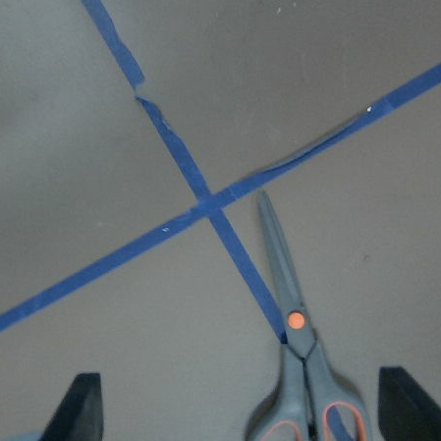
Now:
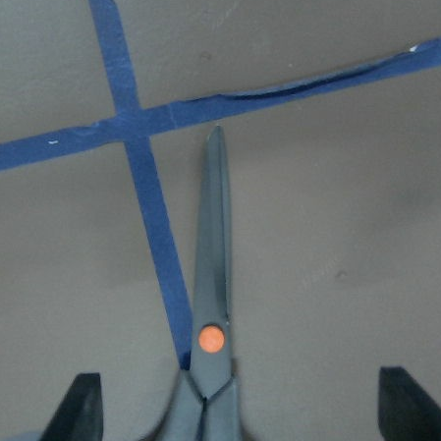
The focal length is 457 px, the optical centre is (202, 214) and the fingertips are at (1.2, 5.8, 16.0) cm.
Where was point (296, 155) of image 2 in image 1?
[315, 194]
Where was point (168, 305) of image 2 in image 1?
[262, 306]
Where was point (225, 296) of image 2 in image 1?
[297, 292]
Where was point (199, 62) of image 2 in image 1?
[240, 156]
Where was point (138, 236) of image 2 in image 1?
[232, 270]
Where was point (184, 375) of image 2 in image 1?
[285, 347]
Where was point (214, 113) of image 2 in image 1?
[258, 183]
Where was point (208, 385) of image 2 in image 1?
[302, 349]
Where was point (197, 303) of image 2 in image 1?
[281, 301]
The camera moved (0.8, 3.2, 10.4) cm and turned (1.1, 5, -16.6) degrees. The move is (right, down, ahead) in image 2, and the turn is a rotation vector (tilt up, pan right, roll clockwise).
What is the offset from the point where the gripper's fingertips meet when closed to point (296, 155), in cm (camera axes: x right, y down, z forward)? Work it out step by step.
In image 1: (315, 194)
Lens distortion: small
Corrected for the turn = (315, 194) rotated by (-1.1, -5, 16.6) degrees = (274, 230)
Disparity in y = 230 - 155 = 75 px
Pixels from centre = 230 - 214 = 16 px
Depth = (focal length × move down - pixels from centre × move ahead) / disparity = (457 × 3.2 - 16 × 10.4) / 75 = (1462.4 - 166.4) / 75 = 1296 / 75 = 17.3 cm
Right of the camera = (x - centre x) × depth / focal length = (296 - 202) × 17.3 / 457 = 3.6 cm
Down from the camera = (y - centre y) × depth / focal length = (155 - 214) × 17.3 / 457 = -2.2 cm
From the fingertips = (right, down, depth) - fingertips = (3.6, -2.2, 17.3) - (1.2, 5.8, 16.0) = (2.4, -8.0, 1.3) cm
Between the fingers? no
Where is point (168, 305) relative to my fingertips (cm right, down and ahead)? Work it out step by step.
In image 1: (262, 306)
Lens distortion: small
Corrected for the turn = (262, 306) rotated by (-1.1, -5, 16.6) degrees = (193, 322)
Disparity in x = 193 - 168 = 25 px
Pixels from centre = 193 - 202 = -9 px
Depth = (focal length × move right - pixels from centre × move ahead) / disparity = (457 × 0.8 - (-9) × 10.4) / 25 = (365.6 - (-93.6)) / 25 = 459.2 / 25 = 18.4 cm
Right of the camera = (x - centre x) × depth / focal length = (168 - 202) × 18.4 / 457 = -1.4 cm
Down from the camera = (y - centre y) × depth / focal length = (305 - 214) × 18.4 / 457 = 3.7 cm
From the fingertips = (right, down, depth) - fingertips = (-1.4, 3.7, 18.4) - (1.2, 5.8, 16.0) = (-2.6, -2.1, 2.4) cm
Between the fingers? no
